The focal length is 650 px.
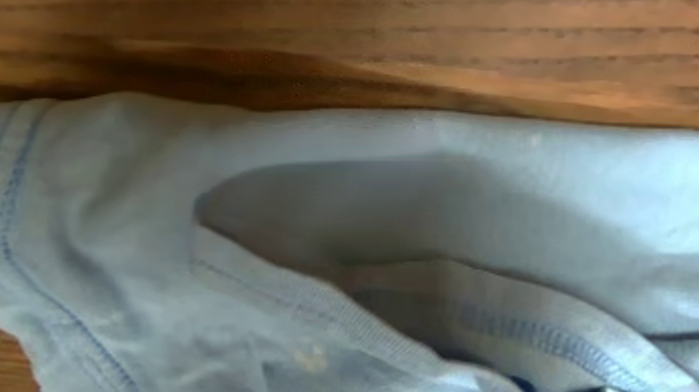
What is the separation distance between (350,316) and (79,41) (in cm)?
9.4

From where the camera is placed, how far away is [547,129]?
0.544ft

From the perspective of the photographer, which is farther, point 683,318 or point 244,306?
point 683,318

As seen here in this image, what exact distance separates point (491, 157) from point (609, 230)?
39 millimetres

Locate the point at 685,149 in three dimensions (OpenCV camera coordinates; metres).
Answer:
(0.084, -0.011, 0.168)

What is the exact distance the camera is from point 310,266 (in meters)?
0.172

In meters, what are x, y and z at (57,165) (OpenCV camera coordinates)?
(-0.068, -0.007, 0.147)

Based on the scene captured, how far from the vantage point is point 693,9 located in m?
0.156

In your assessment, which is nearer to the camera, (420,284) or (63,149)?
(63,149)

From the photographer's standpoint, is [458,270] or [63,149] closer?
[63,149]

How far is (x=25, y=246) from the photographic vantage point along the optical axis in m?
0.149

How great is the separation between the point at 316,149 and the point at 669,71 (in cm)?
8.6

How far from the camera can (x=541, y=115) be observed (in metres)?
0.166

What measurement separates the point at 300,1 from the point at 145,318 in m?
0.086

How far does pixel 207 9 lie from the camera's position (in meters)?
0.155

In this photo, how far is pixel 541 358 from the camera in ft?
0.564

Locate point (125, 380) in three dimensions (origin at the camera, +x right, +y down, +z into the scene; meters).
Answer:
(-0.060, 0.049, 0.168)

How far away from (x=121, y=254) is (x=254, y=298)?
0.033 m

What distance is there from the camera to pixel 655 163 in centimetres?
17.0

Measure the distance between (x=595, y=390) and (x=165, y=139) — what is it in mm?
129

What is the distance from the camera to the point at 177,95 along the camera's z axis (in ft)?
0.537
